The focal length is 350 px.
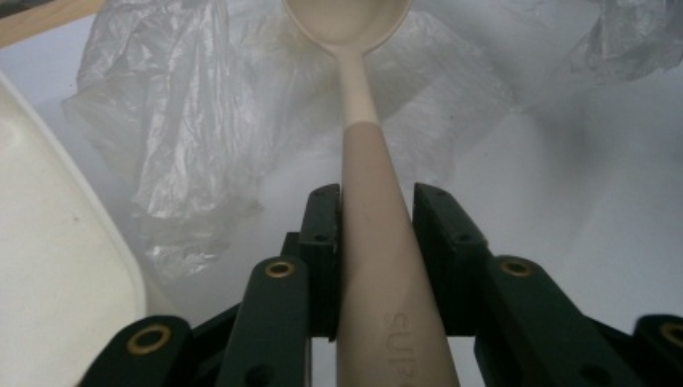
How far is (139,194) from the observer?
21.5 centimetres

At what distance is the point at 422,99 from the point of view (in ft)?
0.901

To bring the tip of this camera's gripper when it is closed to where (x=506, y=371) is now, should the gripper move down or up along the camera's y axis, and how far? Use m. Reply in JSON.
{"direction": "down", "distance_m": 0.022}

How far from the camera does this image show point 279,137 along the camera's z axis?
0.248m

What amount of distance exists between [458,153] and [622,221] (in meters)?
0.108

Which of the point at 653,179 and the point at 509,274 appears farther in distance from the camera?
the point at 653,179

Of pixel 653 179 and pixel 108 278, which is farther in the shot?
pixel 653 179

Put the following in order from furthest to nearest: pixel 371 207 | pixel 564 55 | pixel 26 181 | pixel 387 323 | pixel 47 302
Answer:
pixel 564 55, pixel 26 181, pixel 47 302, pixel 371 207, pixel 387 323

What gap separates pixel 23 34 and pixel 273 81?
0.263m

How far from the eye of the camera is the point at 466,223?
7.7cm

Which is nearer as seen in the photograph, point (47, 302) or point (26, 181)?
point (47, 302)

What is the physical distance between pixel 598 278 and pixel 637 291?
20 mm

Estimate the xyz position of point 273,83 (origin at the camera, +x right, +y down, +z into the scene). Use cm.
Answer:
(-5.5, -8.8, 27.8)

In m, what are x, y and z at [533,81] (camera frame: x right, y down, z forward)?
(0.162, -0.095, 0.293)

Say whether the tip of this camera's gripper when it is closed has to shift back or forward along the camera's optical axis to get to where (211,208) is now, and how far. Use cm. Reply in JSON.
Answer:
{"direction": "forward", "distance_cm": 10.0}

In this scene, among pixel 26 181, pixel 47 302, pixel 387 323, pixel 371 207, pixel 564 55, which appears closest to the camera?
pixel 387 323

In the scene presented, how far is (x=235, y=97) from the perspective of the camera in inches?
10.50

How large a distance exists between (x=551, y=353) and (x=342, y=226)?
53mm

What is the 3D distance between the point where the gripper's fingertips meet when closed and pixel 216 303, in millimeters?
113

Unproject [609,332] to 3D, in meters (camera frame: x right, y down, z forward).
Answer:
(0.048, 0.025, 0.062)

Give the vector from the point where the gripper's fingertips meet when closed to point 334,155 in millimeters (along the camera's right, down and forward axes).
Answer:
(-15, -34, 128)

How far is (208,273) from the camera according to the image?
0.191 meters

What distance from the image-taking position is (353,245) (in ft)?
0.265

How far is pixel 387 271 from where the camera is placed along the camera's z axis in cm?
7.2

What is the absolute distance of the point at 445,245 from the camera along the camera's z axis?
74mm

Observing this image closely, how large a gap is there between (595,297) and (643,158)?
4.96 inches

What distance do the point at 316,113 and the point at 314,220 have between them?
0.192 meters
